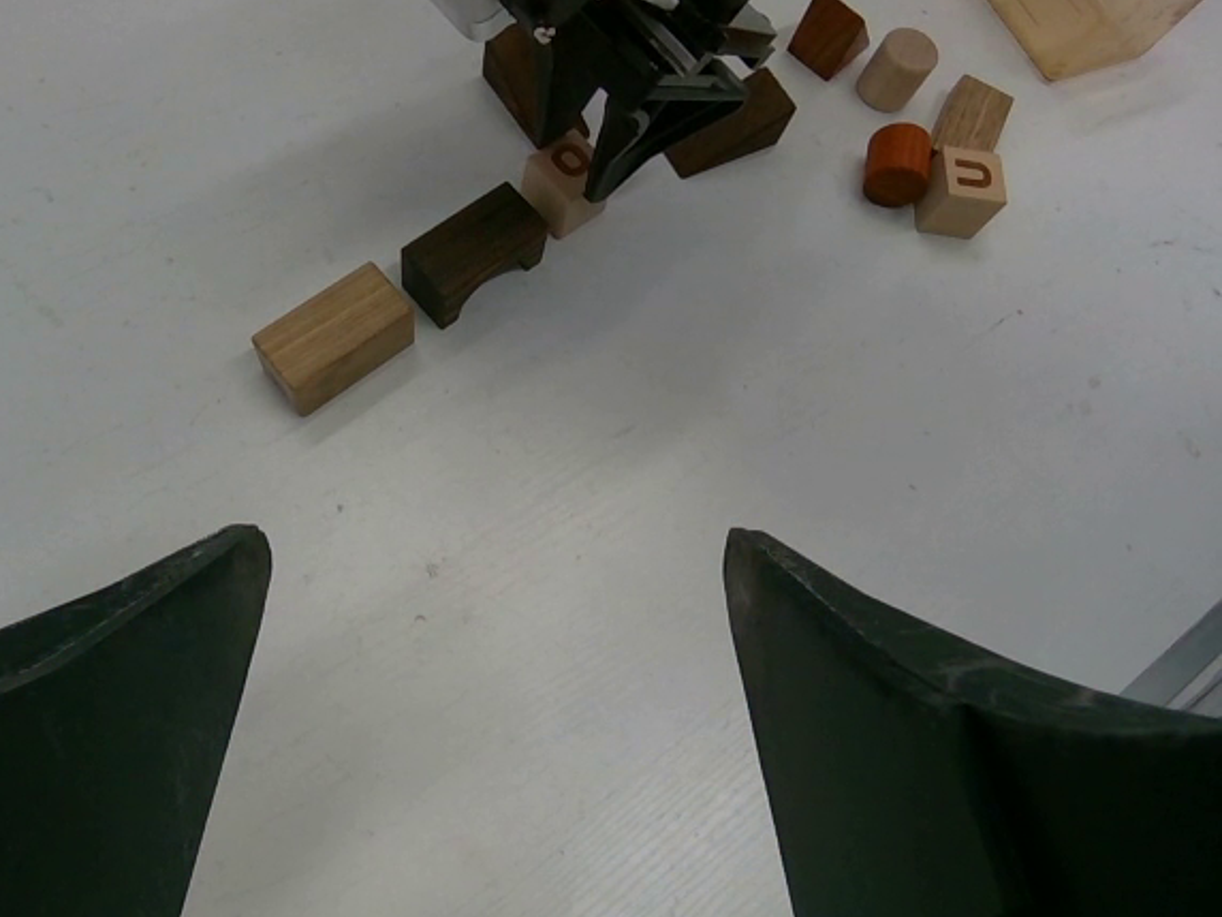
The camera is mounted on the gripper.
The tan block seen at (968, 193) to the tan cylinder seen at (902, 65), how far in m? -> Approx. 0.080 m.
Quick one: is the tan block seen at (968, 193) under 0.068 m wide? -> Yes.
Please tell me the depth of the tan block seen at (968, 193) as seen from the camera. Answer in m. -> Approx. 0.398 m.
